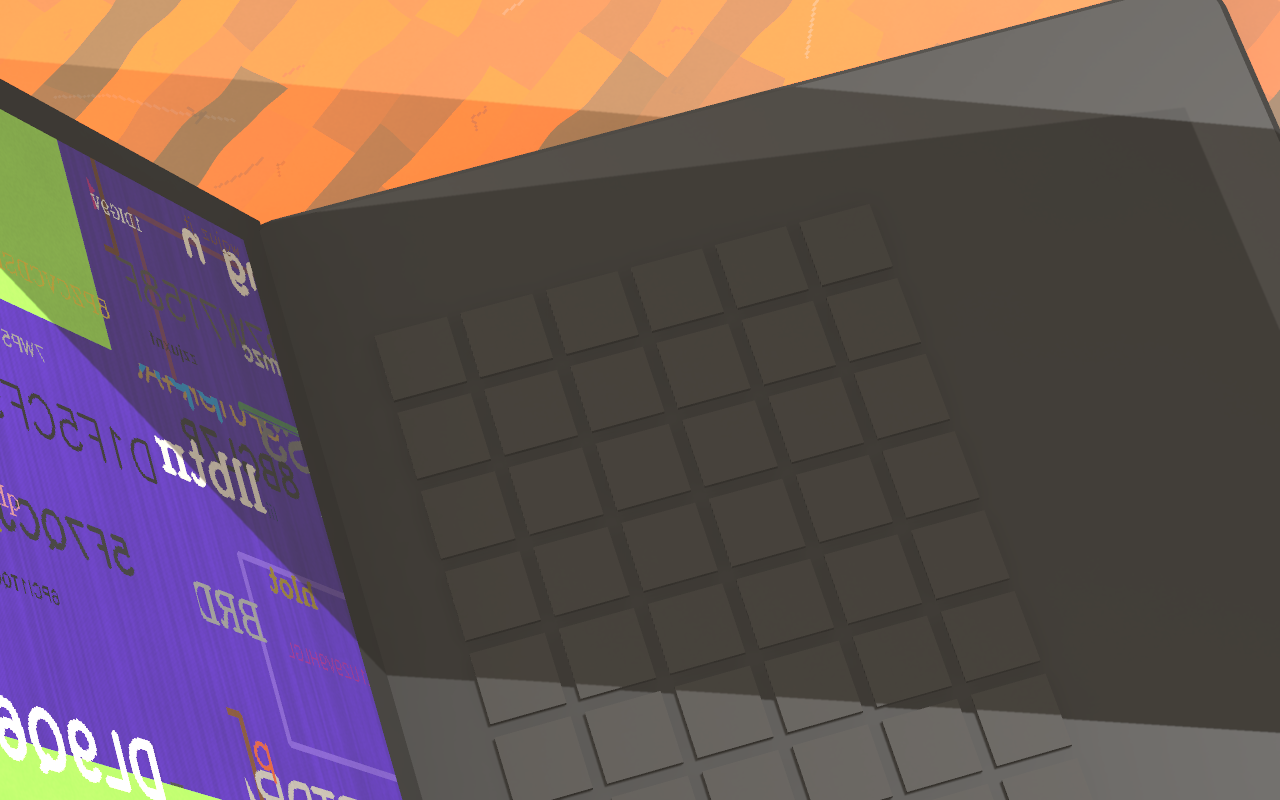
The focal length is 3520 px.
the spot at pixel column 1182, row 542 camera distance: 73 cm
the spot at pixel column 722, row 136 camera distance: 77 cm
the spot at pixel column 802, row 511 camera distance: 73 cm
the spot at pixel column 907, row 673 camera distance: 72 cm
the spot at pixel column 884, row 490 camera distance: 73 cm
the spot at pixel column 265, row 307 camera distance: 75 cm
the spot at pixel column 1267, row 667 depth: 72 cm
